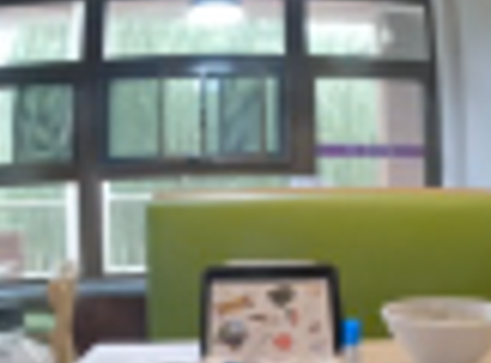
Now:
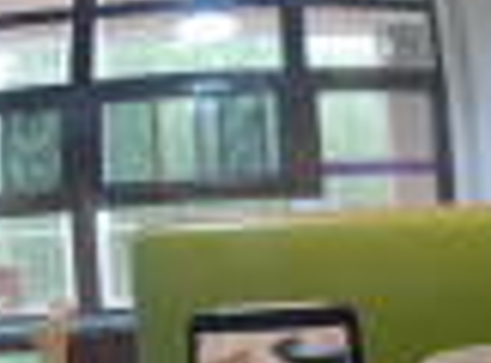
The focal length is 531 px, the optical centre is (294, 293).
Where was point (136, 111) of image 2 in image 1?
[143, 89]
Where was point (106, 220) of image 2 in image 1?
[109, 191]
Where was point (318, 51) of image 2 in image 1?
[318, 38]
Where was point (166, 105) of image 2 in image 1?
[172, 85]
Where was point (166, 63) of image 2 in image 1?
[173, 44]
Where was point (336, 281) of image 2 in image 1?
[323, 250]
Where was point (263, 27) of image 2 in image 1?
[266, 11]
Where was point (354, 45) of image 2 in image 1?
[354, 32]
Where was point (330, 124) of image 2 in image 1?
[327, 107]
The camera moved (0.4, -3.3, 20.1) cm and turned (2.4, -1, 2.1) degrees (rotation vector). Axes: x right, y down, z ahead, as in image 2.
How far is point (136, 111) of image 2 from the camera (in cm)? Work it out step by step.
Same point in image 1: (143, 89)
Lens distortion: too large to triangulate
Depth: about 299.6 cm
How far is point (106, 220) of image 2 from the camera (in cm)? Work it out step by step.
Same point in image 1: (109, 191)
Lens distortion: too large to triangulate
Depth: about 306.0 cm
